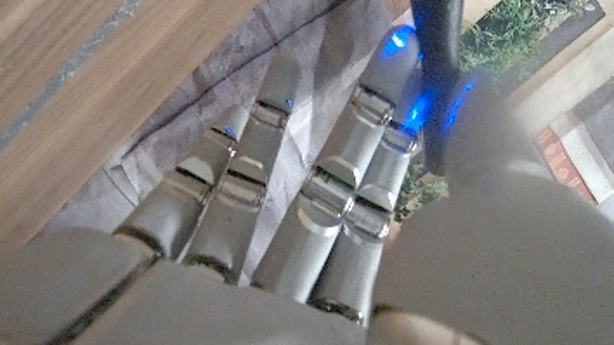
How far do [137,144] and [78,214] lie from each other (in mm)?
127

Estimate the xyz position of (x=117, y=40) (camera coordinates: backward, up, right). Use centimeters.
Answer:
(-32.1, 9.9, -15.6)

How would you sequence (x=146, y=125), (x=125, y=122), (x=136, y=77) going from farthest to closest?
1. (x=146, y=125)
2. (x=125, y=122)
3. (x=136, y=77)

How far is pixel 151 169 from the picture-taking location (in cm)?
56.1

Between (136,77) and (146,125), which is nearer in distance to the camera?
(136,77)

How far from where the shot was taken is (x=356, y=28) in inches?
21.94

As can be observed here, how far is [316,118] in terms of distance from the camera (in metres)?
0.59

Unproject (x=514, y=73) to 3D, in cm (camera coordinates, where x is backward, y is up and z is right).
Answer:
(-58.3, 13.2, 30.3)

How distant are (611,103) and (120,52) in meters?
0.66

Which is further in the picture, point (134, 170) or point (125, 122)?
point (134, 170)

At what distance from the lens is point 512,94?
584mm

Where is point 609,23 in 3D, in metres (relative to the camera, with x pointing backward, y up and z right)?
(-0.585, 0.199, 0.440)

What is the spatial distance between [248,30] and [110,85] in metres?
0.24

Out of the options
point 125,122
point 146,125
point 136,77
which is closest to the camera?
point 136,77

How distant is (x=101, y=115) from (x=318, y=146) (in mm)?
295

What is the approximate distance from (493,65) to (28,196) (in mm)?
619

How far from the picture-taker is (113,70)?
1.161 ft

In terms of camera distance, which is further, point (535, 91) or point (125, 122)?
point (535, 91)

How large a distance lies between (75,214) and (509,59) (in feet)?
2.18

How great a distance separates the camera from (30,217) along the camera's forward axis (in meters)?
0.47

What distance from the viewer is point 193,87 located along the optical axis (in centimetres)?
55.5

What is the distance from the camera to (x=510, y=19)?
1.897ft

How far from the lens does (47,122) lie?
328mm
